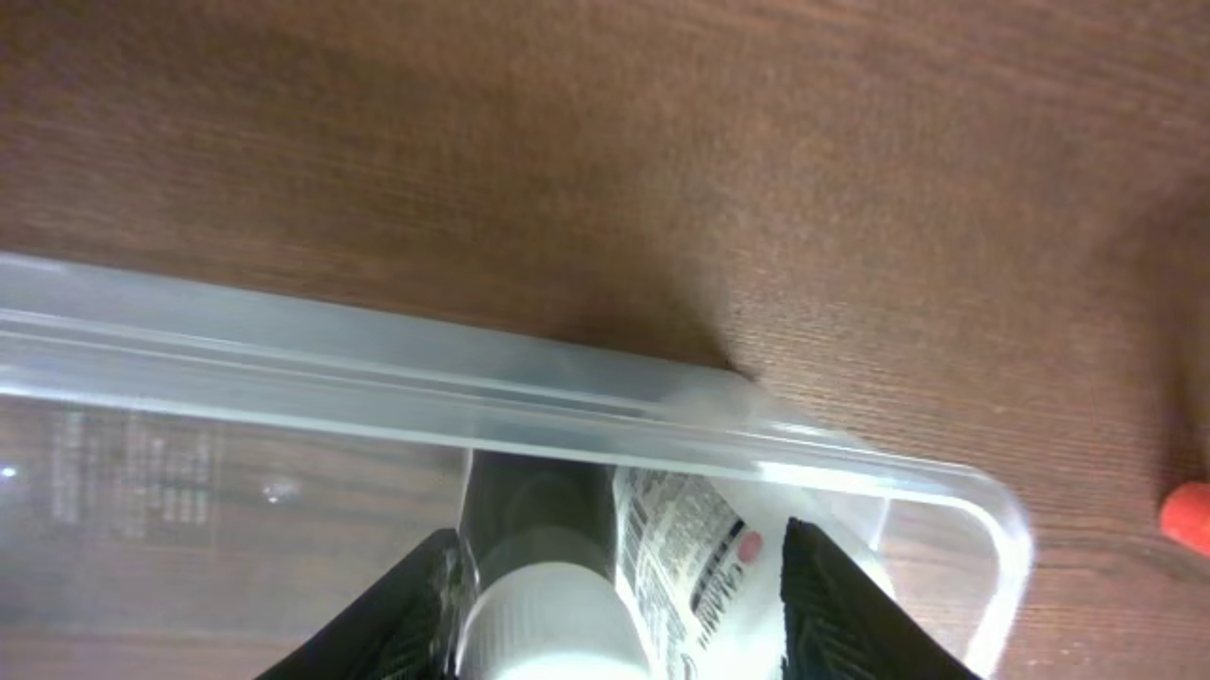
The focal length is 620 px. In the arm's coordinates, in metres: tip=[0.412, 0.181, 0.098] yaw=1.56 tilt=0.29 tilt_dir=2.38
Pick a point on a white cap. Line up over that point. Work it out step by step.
White cap: at (551, 614)
Spot straight below the gripper: (593, 548)
Error right in the image ≈ -0.008 m
Error up in the image ≈ -0.004 m
Image right, in the arm's axes = (cos(yaw), sin(yaw)) = (cos(1.56), sin(1.56)) = (0.011, 1.000)
Image up, in the arm's axes = (-sin(yaw), cos(yaw)) = (-1.000, 0.011)
Move = error right * image right + error up * image up = -0.008 * (0.011, 1.000) + (-0.004) * (-1.000, 0.011) = (0.004, -0.008) m
Target = tip + move = (0.412, 0.181) + (0.004, -0.008) = (0.416, 0.173) m
Distance to move = sqrt(0.004^2 + (-0.008)^2) = 0.009 m
Lined up before moving (within 0.02 m)? 0.009 < 0.02, so yes
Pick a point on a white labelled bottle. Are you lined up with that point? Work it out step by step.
White labelled bottle: at (704, 556)
Spot straight below the gripper: (593, 548)
Error right in the image ≈ 0.030 m
Error up in the image ≈ -0.021 m
Image right, in the arm's axes = (cos(yaw), sin(yaw)) = (cos(1.56), sin(1.56)) = (0.011, 1.000)
Image up, in the arm's axes = (-sin(yaw), cos(yaw)) = (-1.000, 0.011)
Move = error right * image right + error up * image up = 0.030 * (0.011, 1.000) + (-0.021) * (-1.000, 0.011) = (0.021, 0.030) m
Target = tip + move = (0.412, 0.181) + (0.021, 0.030) = (0.433, 0.211) m
Distance to move = sqrt(0.021^2 + 0.030^2) = 0.037 m
Lined up (within 0.02 m)? 0.037 >= 0.02, so no
